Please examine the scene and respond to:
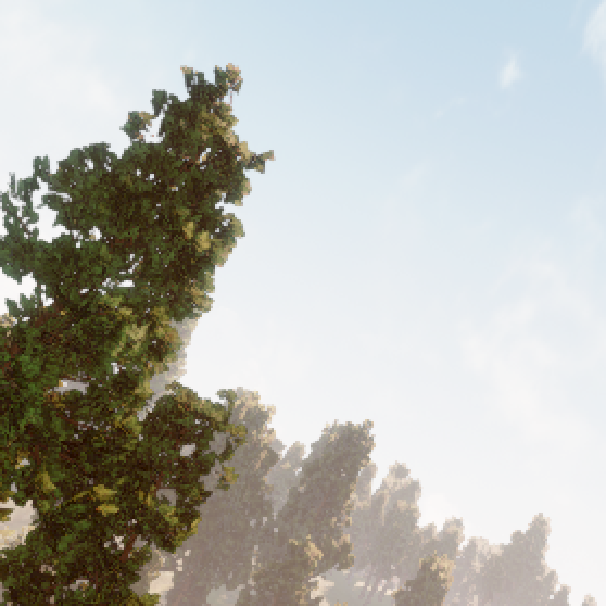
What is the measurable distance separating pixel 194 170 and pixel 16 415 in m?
13.4

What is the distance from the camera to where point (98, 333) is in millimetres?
29414

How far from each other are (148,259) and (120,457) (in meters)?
8.55

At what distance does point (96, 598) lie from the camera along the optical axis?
29554 mm

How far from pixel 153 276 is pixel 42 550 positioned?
11.6 metres

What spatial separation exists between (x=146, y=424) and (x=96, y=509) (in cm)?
696

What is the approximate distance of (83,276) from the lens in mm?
28960

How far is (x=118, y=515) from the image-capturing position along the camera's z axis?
3304 cm

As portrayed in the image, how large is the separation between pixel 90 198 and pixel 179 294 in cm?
776

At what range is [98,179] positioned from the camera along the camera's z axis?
1278 inches

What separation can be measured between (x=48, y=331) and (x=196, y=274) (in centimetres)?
743

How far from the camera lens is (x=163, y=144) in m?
36.0

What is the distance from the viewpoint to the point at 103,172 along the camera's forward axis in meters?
32.5

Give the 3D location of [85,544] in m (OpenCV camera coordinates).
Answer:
(-8.72, 10.02, 31.22)

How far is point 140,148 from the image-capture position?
35.4 metres

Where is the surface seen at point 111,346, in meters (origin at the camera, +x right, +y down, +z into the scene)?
(-7.16, 1.66, 28.94)

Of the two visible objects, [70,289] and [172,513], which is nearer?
[70,289]

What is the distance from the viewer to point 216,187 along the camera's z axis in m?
34.5

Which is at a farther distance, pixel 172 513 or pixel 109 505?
pixel 172 513

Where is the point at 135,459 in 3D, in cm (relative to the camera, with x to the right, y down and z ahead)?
(-736, 716, 3400)
